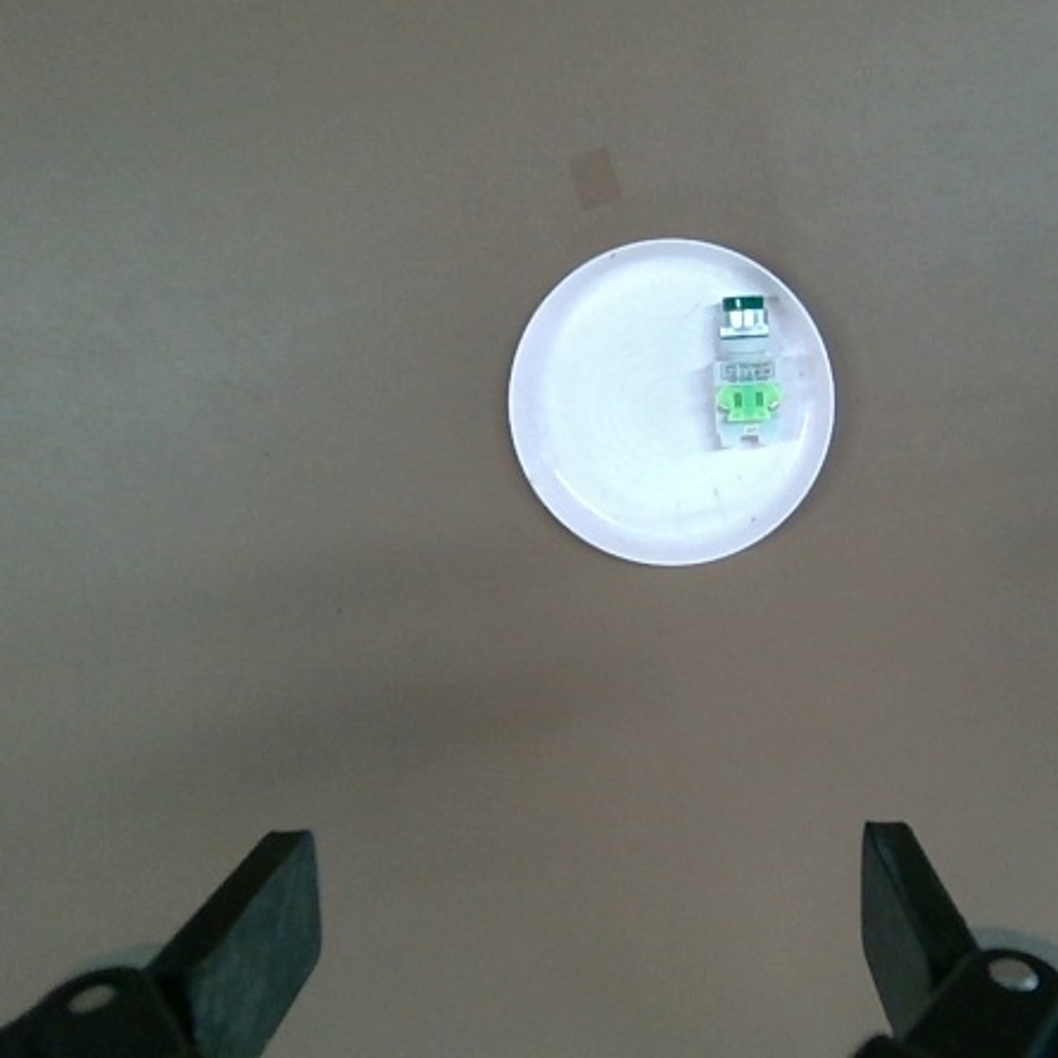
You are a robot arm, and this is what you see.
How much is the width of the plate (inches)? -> 7.3 in
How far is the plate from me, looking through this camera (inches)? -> 21.2 in
